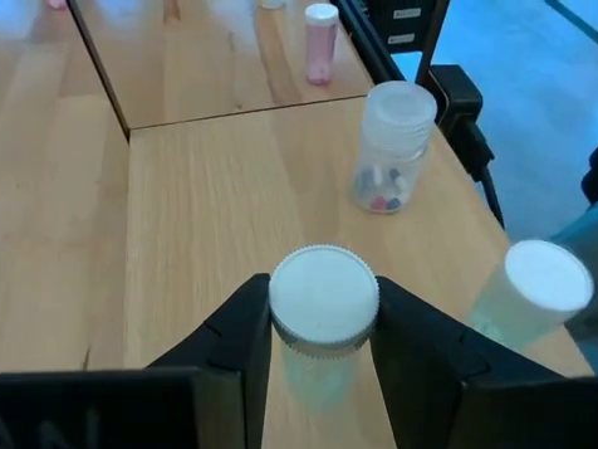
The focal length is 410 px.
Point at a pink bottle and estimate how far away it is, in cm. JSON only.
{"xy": [317, 32], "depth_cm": 33.2}
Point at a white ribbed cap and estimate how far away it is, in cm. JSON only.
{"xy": [401, 105], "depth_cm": 18.3}
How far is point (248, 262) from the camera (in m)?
0.206
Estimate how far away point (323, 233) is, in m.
0.217
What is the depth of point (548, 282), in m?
0.131
